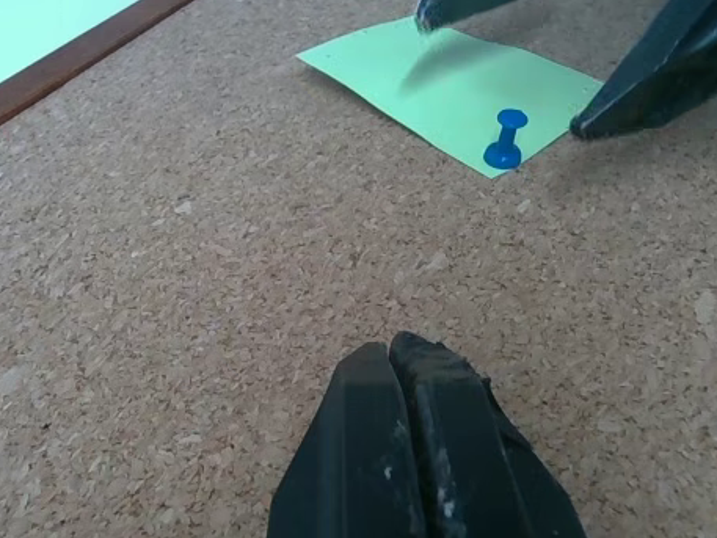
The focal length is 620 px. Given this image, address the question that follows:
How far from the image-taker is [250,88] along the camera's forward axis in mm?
183

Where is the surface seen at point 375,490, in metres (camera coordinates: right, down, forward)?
(0.002, 0.022, 0.061)

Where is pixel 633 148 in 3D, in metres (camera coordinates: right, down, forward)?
(0.064, -0.028, 0.147)

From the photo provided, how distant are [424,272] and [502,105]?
6.3cm

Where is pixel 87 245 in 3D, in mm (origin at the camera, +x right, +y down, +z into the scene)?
(-61, -5, 139)

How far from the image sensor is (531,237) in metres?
0.128

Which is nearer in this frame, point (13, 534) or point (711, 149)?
point (13, 534)

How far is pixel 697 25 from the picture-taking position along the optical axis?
0.113 meters

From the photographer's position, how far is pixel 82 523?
0.092 metres

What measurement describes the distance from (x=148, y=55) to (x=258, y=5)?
1.83 inches

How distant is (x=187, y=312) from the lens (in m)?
0.121

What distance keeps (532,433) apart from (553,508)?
0.105 ft

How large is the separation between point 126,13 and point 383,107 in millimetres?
121

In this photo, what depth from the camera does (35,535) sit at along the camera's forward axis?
0.299 ft

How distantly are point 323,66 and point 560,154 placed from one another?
0.073 m

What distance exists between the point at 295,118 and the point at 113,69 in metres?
0.074

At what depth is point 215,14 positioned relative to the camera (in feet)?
0.737

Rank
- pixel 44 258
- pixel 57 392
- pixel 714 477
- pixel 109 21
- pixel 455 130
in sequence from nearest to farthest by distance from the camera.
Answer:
pixel 714 477
pixel 57 392
pixel 44 258
pixel 455 130
pixel 109 21

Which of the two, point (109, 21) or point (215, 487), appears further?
point (109, 21)

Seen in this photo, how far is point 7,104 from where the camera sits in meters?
0.187

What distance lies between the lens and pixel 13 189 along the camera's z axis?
0.517 ft

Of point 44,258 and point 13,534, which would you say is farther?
point 44,258

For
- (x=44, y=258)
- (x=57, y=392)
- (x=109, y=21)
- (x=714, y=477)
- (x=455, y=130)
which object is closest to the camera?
(x=714, y=477)
